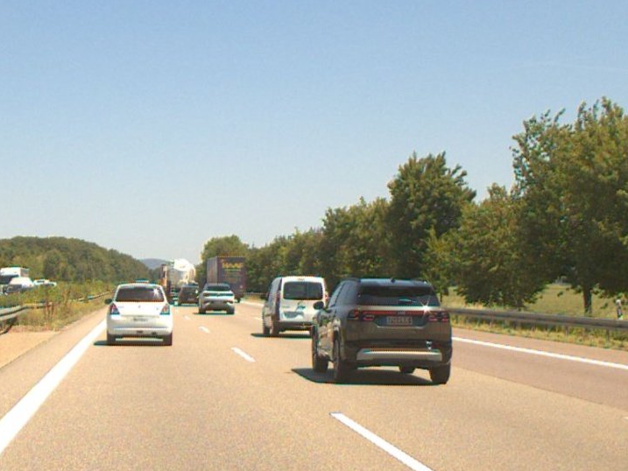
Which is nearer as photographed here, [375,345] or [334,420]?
[334,420]

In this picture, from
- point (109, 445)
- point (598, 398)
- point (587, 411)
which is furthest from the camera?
point (598, 398)

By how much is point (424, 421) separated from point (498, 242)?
187 ft

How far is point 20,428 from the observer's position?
14.8 metres

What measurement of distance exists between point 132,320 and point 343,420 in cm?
1810

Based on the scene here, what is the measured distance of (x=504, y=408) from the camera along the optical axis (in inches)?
735

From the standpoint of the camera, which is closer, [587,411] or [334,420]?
[334,420]

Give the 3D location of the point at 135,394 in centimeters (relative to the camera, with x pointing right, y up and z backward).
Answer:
(-249, -212, -1953)

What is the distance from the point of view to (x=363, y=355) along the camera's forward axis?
72.1 ft

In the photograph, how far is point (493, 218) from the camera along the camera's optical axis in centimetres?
7366

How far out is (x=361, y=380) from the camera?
2226 centimetres

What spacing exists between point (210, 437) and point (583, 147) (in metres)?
44.7

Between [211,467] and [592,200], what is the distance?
45.5 meters

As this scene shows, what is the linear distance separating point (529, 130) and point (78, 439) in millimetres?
53820

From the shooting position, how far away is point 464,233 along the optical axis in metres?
79.2

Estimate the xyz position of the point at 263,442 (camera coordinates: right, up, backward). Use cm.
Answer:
(-50, -195, -1394)

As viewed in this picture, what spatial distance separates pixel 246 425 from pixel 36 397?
4509 mm

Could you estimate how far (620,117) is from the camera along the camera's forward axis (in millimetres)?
56755

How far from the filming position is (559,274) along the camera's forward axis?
6348cm

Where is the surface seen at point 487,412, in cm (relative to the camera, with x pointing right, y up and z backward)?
(216, -212, -1796)

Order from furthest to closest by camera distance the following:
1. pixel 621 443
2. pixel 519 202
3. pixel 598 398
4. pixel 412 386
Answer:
pixel 519 202
pixel 412 386
pixel 598 398
pixel 621 443

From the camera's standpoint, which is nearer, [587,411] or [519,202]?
[587,411]

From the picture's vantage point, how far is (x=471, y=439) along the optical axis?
1472 centimetres
